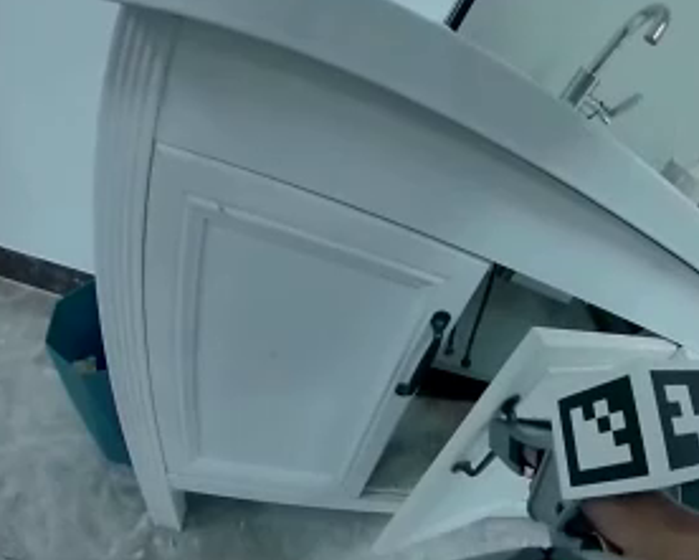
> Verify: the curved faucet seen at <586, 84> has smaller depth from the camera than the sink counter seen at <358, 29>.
No
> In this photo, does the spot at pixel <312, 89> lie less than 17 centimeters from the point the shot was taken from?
No
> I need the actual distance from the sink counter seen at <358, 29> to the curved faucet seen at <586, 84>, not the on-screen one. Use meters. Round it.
It's about 0.56 meters.
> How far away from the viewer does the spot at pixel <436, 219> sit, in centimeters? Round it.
Maybe 32 centimeters.
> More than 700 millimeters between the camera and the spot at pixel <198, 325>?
No
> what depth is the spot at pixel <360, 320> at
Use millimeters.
About 386 millimeters from the camera.
